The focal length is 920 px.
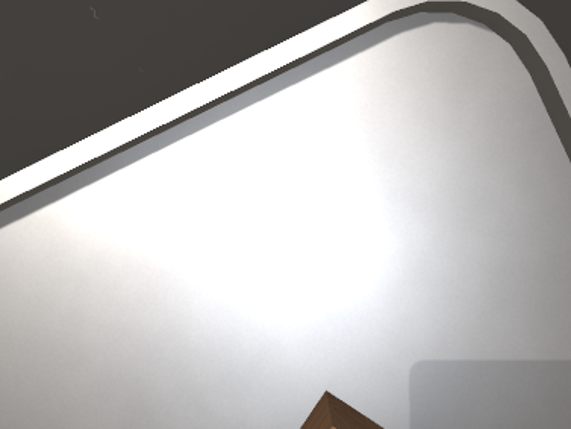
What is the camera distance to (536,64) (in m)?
0.26

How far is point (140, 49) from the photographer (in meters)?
0.27

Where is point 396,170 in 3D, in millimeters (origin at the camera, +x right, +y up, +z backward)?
(33, 13, -271)

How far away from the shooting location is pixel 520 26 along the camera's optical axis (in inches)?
9.89

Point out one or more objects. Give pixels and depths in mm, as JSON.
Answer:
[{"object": "tray", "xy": [291, 275], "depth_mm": 273}]

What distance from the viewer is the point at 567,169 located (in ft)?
0.89

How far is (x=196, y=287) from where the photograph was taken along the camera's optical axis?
27.3 cm

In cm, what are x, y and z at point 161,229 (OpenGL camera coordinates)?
(-3.6, -0.4, -27.2)

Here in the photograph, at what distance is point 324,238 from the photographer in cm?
27.2

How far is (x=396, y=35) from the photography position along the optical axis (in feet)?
0.89

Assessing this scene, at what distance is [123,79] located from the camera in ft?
0.90

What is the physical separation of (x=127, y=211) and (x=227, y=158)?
1.30 inches

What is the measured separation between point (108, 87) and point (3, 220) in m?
0.05
